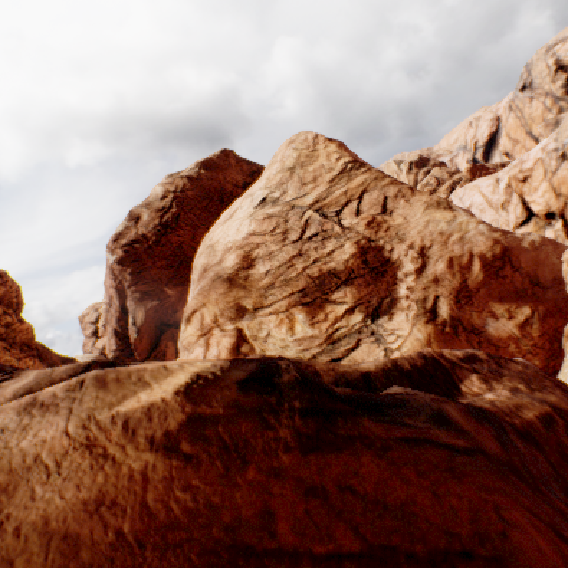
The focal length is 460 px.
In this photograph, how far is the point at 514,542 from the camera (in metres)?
4.18

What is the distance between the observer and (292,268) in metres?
31.1

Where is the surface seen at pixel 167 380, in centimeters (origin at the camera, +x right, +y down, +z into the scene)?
(-111, 90, 478)

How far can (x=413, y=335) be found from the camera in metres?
27.7

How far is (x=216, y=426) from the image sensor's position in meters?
4.27

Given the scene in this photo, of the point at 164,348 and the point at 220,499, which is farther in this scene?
the point at 164,348

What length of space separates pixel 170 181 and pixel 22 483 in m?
56.0

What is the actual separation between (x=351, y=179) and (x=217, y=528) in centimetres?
3487

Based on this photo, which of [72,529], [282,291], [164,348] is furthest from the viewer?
[164,348]

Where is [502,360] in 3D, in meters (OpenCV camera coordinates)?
(5.02, 1.71, 10.40)

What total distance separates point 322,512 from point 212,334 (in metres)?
28.4

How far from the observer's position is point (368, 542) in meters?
3.94

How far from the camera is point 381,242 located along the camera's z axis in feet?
102

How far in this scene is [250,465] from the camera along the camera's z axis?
4071 mm

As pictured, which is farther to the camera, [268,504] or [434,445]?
[434,445]

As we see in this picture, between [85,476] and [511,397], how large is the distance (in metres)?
7.28

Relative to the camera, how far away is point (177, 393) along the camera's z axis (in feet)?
14.7

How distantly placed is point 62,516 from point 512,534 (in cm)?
371

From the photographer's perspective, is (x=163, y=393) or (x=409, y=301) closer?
(x=163, y=393)

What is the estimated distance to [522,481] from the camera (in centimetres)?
606

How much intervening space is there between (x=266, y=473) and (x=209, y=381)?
1.02 metres

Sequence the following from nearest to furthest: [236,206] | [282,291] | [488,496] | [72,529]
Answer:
1. [72,529]
2. [488,496]
3. [282,291]
4. [236,206]

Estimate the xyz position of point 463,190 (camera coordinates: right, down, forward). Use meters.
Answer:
(29.54, -15.39, 71.64)
